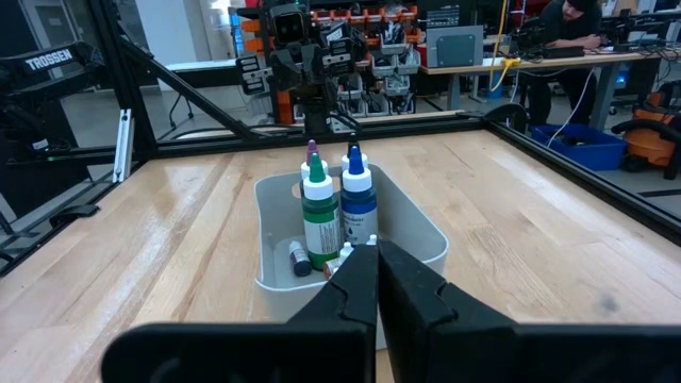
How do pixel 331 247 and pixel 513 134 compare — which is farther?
pixel 513 134

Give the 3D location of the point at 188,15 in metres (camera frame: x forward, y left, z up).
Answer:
(4.274, 1.925, 2.227)

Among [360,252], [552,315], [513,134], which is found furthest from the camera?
[513,134]

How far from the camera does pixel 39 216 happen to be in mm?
2320

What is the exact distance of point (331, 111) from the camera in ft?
2.483

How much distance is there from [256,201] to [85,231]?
28.9 cm

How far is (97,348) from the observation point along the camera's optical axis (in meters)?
0.286

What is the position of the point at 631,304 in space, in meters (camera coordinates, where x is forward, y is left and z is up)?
(0.288, -0.245, -0.095)

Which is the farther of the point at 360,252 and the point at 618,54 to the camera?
the point at 618,54

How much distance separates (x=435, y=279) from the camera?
0.247ft

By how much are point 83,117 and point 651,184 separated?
4874mm

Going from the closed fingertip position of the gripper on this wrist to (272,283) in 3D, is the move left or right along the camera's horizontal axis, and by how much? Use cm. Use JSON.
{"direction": "left", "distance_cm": 7.7}

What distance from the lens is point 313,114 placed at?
2.336ft

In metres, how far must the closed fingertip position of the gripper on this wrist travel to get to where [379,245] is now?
0.009

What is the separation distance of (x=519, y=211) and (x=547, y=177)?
0.126m

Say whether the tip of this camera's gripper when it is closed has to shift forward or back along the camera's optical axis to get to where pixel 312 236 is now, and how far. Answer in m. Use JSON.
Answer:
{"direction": "forward", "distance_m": 0.227}

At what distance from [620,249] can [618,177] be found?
2.563 metres

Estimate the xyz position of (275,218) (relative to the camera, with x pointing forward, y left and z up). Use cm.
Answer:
(39.3, 7.7, -2.9)

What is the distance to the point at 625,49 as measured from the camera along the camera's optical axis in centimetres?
250.0

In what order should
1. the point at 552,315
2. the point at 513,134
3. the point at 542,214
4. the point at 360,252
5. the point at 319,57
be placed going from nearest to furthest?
the point at 360,252 → the point at 552,315 → the point at 542,214 → the point at 319,57 → the point at 513,134

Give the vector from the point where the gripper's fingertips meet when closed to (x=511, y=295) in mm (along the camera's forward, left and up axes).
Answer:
(199, -142, -74)

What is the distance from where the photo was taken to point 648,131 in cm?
224.5

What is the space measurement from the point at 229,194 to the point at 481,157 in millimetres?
431

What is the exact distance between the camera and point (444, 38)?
2139mm

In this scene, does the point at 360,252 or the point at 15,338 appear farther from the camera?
the point at 15,338

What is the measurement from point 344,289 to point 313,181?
24.9cm

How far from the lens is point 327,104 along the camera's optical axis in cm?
70.6
